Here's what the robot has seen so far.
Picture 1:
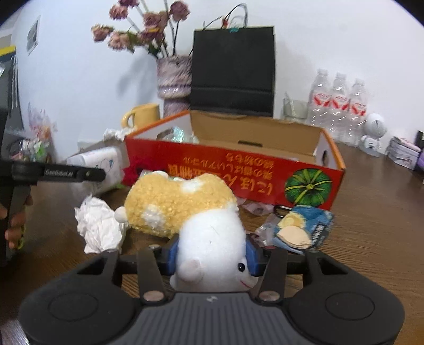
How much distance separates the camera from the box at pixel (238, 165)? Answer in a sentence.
It's roughly 24.4 cm from the lens.
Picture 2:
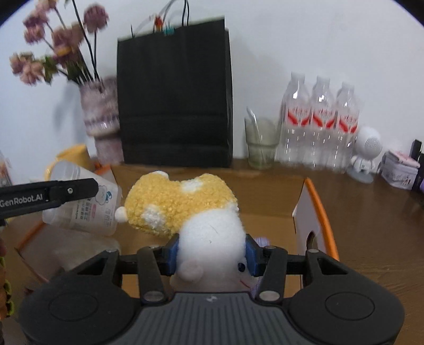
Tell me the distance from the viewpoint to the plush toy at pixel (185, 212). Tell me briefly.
Roughly 13.6 cm.
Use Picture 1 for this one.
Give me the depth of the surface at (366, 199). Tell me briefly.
Roughly 26.8 cm.
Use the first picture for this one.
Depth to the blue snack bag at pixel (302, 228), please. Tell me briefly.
18.9 cm from the camera.
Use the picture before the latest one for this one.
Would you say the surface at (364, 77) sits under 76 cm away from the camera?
Yes
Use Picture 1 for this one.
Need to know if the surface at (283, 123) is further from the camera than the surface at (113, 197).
Yes
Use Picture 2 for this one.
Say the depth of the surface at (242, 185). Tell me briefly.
Close to 28.3 cm.
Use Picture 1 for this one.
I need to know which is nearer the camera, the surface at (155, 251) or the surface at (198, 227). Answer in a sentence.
The surface at (155, 251) is the nearer one.
